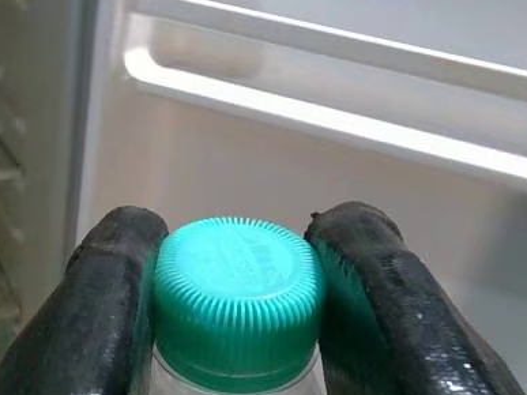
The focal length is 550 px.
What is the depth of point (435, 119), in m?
0.29
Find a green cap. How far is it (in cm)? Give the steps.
Pixel: (237, 281)
Endpoints: (239, 218), (239, 392)
Apparent span = 392 - 218 = 174 px
Physical span ≈ 2.9 cm
Depth = focal length × physical span / apparent span = 550 × 2.9 / 174 = 9.2 cm
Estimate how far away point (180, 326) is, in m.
0.08
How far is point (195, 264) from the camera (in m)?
0.09
